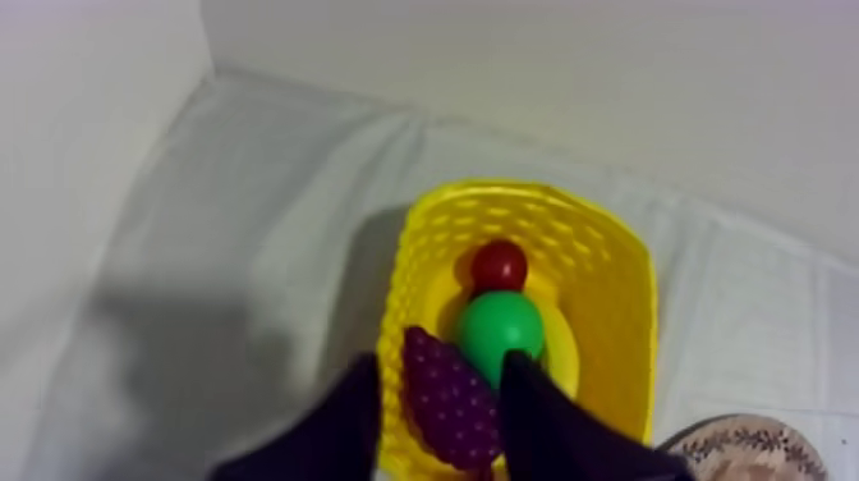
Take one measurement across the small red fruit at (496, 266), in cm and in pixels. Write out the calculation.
True size: about 5.2 cm
Edges: (469, 269), (527, 263)
Size in pixels = sqrt((527 - 469)^2 + (269 - 263)^2) = 58 px
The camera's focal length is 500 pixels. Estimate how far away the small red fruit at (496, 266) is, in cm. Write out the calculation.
Depth = focal length * true size / size in pixels = 500 * 5.2 / 58 = 44.8 cm
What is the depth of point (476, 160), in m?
0.525
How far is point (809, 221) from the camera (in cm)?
52.6
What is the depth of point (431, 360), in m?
0.335
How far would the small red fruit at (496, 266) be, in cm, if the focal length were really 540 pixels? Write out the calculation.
Depth = focal length * true size / size in pixels = 540 * 5.2 / 58 = 48.4 cm
